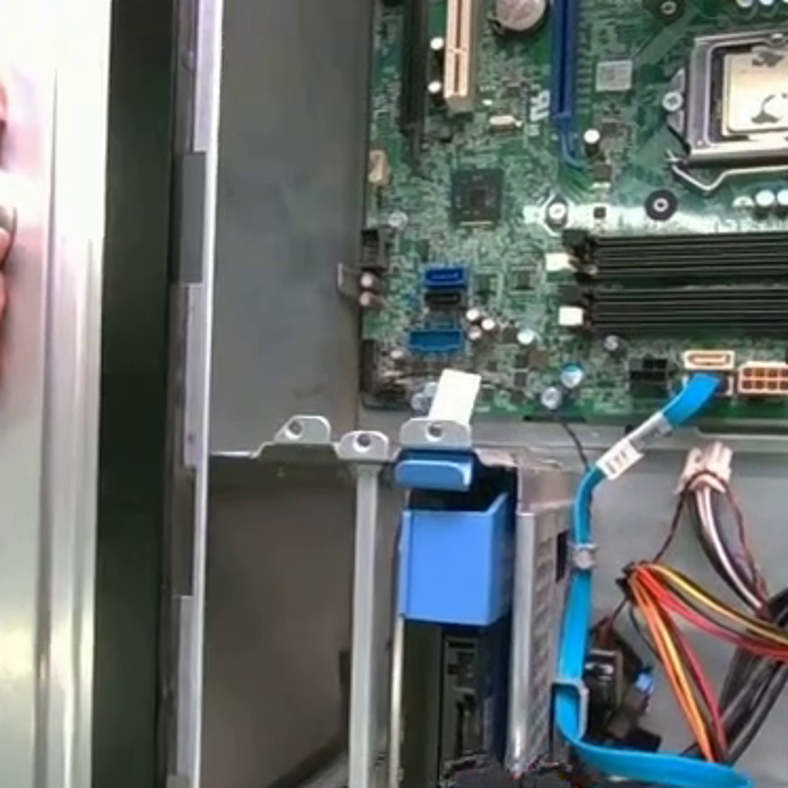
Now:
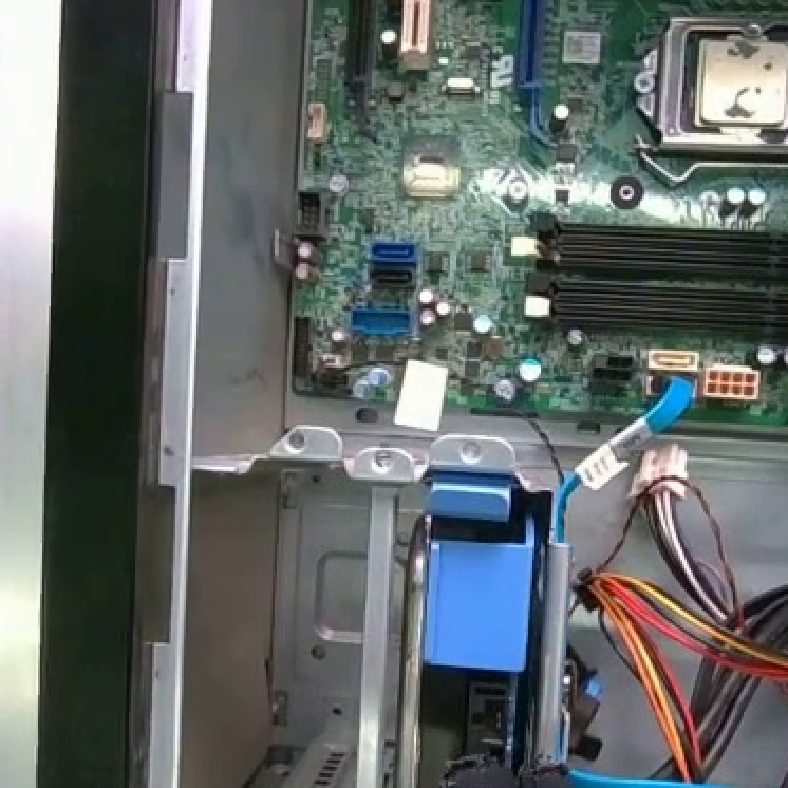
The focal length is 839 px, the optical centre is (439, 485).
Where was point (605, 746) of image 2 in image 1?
[665, 741]
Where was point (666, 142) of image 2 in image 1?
[695, 154]
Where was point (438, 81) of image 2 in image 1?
[482, 120]
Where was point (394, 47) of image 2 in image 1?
[439, 95]
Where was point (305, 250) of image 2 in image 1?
[367, 280]
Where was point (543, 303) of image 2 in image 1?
[577, 312]
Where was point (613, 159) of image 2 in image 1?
[647, 175]
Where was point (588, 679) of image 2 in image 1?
[641, 673]
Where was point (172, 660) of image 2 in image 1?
[195, 611]
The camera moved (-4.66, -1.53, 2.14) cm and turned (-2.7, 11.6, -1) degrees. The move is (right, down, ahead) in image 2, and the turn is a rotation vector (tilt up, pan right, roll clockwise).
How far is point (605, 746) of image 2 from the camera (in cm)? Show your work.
Match in image 1: (665, 741)
Lens distortion: small
Without the rotation = (665, 741) rotated by (2.7, -11.6, 1) degrees = (484, 693)
Parallax in x = 484 − 605 = -121 px
Pixels from centre = 484 − 439 = 45 px
Depth = (focal length × move right − pixels from centre × move ahead) ÷ parallax = (839 × (-4.66) − 45 × 2.14) ÷ (-121) = (-3909.74 − 96.3) ÷ (-121) = -4006.04 ÷ (-121) = 33.1 cm
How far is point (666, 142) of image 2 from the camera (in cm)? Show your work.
Match in image 1: (695, 154)
Lens distortion: small
Without the rotation = (695, 154) rotated by (2.7, -11.6, 1) degrees = (527, 125)
Parallax in x = 527 − 666 = -139 px
Pixels from centre = 527 − 439 = 88 px
Depth = (focal length × move right − pixels from centre × move ahead) ÷ parallax = (839 × (-4.66) − 88 × 2.14) ÷ (-139) = (-3909.74 − 188.32) ÷ (-139) = -4098.06 ÷ (-139) = 29.5 cm
